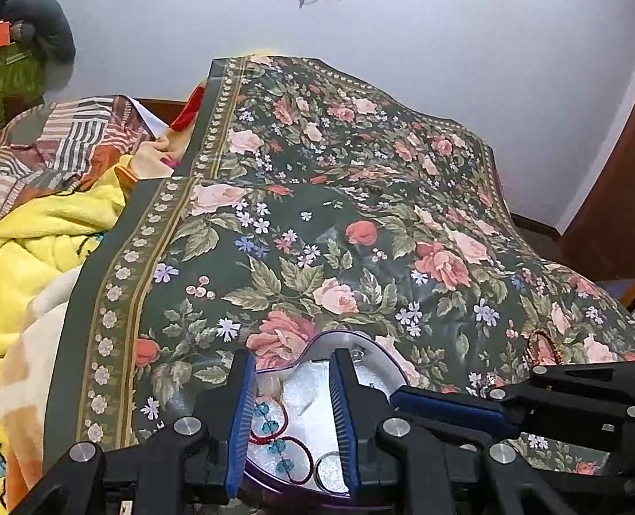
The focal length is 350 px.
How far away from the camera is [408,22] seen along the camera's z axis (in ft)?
4.020

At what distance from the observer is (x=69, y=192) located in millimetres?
553

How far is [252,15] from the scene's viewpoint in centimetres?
115.4

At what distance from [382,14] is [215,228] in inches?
55.70

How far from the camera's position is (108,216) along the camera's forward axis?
0.332 metres

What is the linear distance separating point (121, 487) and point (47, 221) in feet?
1.053

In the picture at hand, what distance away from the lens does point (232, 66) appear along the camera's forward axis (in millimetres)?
578

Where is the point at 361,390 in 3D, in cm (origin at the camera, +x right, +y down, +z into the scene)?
(1.3, 3.8, 9.4)

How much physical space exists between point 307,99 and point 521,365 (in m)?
0.600

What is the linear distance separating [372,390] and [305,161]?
51.7cm

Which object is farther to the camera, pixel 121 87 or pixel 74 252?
pixel 121 87

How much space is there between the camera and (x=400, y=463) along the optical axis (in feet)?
0.221

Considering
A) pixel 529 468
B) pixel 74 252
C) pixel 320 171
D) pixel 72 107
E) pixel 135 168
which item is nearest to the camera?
pixel 529 468

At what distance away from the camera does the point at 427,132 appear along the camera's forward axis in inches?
30.37

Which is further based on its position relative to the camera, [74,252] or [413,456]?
[74,252]

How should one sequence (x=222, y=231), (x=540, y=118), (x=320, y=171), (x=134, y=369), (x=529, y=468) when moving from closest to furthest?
1. (x=529, y=468)
2. (x=134, y=369)
3. (x=222, y=231)
4. (x=320, y=171)
5. (x=540, y=118)

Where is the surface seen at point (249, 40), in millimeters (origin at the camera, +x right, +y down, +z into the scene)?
(-264, -892, 1229)

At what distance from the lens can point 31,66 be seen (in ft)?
3.040

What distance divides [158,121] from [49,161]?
30.3cm

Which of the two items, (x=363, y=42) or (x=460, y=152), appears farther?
(x=363, y=42)

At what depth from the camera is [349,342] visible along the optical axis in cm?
19.0

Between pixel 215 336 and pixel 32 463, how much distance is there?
0.154 m

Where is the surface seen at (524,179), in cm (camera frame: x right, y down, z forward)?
(126.4, -48.5, 184.6)
